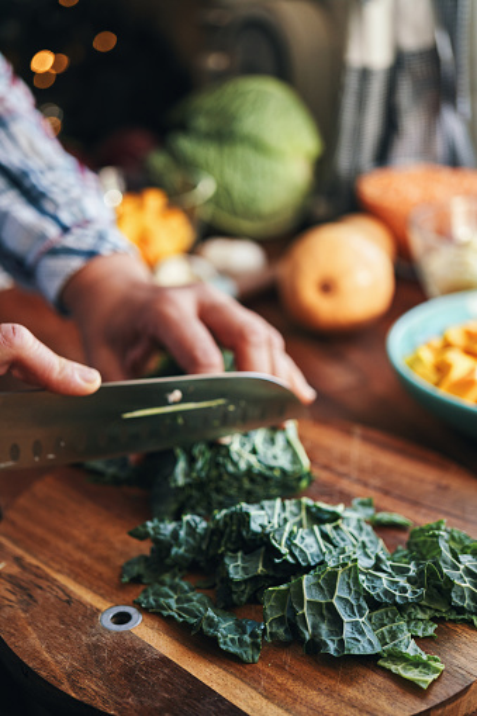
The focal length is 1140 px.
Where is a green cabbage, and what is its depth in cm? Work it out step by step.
Location: (248, 152)
Edge pixels: (208, 87), (291, 228)
Span in pixels = sqrt((291 - 208)^2 + (228 - 87)^2) = 164 px
True span: about 17.0 cm
Distance from the camera = focal length * true span / span in pixels = 1140 * 17.0 / 164 = 118.2 cm
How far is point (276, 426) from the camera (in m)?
0.797
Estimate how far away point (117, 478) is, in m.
0.775
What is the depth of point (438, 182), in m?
1.088
